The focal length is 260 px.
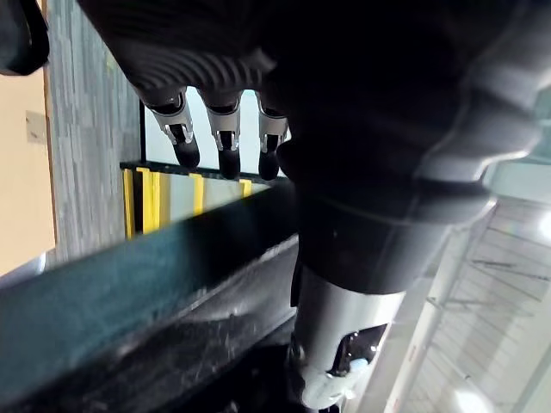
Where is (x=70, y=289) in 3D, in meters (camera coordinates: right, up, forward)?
(-0.080, -0.028, 0.101)

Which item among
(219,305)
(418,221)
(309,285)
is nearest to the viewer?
(418,221)

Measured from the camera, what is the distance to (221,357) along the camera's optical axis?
0.426ft

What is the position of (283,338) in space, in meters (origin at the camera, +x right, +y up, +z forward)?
(0.003, -0.059, 0.126)

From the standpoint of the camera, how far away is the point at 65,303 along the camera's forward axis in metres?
0.097

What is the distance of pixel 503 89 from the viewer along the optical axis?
0.137 feet

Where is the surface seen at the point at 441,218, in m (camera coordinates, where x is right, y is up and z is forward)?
(0.034, -0.001, 0.054)

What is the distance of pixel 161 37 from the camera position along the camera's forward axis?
0.193ft

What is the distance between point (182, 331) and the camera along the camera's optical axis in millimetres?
107

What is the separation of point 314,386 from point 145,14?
0.388 feet

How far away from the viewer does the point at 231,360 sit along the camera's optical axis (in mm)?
140

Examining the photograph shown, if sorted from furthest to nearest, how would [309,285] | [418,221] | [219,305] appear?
[219,305] > [309,285] > [418,221]

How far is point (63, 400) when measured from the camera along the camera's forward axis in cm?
8.6

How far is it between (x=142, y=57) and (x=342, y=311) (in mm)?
88

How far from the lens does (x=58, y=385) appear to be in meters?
0.082

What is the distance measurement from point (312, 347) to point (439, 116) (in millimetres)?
77

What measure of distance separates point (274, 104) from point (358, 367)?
89 millimetres

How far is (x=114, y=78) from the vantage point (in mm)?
1751

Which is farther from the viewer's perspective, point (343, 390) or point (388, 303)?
point (343, 390)

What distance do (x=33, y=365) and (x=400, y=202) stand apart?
119mm

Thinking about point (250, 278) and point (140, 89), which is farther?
point (250, 278)

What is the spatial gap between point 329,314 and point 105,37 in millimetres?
96

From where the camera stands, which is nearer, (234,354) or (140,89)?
(140,89)
